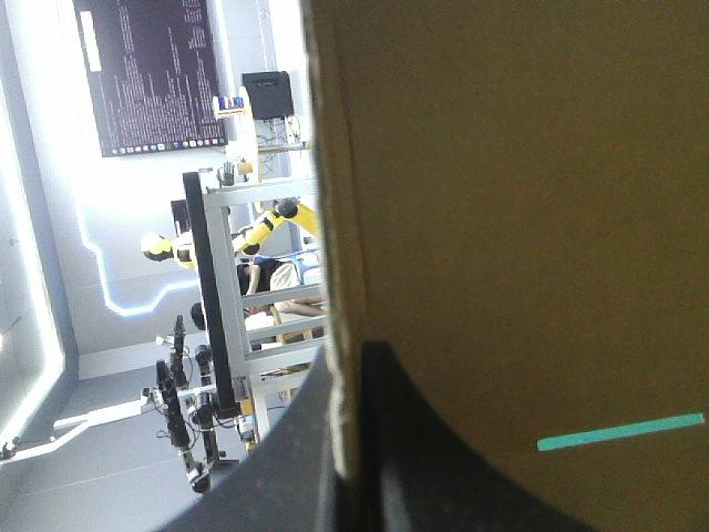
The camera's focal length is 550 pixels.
Point (167, 471) sits 11.3 ft from the camera.
Of the two, point (40, 133) and point (60, 481), the one nearest the camera is point (60, 481).
Point (102, 72) has a depth from the camera of 14.3 ft.
The camera is separated from point (18, 149) by 13.4 ft.
